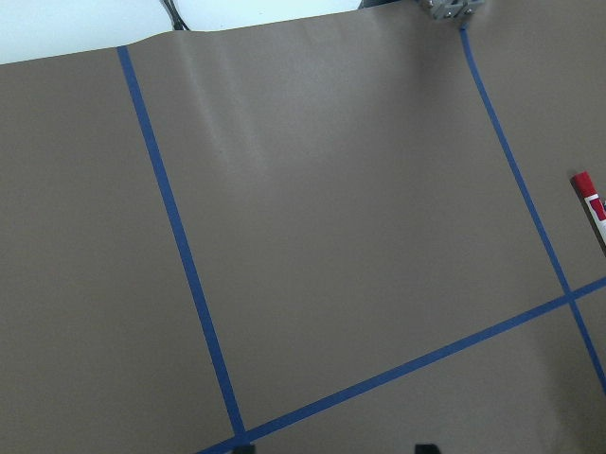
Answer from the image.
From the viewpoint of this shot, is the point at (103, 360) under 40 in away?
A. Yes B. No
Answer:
A
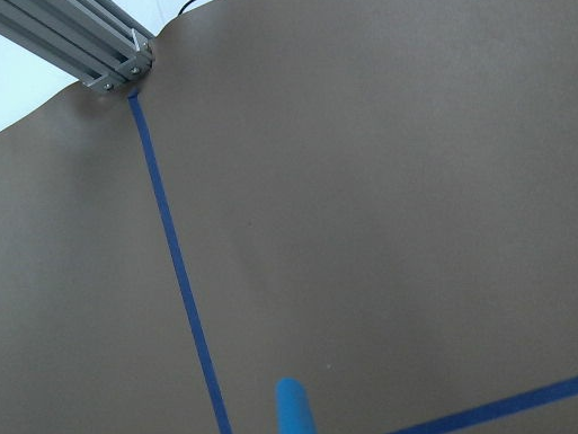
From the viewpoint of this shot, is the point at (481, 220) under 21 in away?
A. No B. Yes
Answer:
B
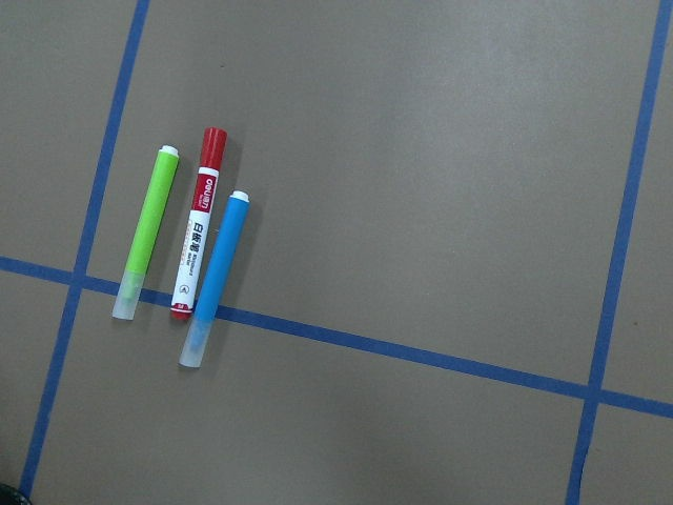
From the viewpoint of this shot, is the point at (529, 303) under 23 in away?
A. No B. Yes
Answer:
B
